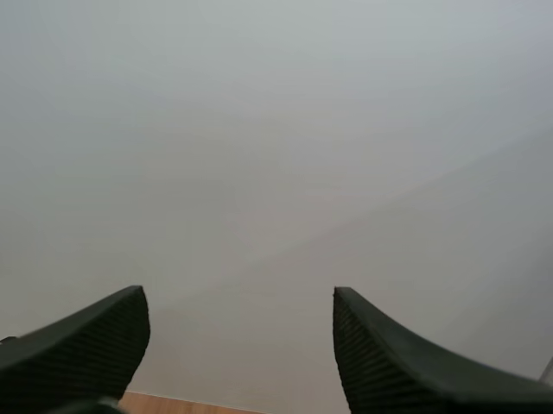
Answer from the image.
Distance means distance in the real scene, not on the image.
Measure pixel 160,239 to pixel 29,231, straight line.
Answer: 18 cm.
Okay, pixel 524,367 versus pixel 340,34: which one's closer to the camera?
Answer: Pixel 340,34.
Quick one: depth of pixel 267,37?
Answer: 33 cm.
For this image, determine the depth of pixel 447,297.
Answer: 45 cm.
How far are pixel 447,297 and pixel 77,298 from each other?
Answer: 53 cm.
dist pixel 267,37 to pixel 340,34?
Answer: 7 cm.
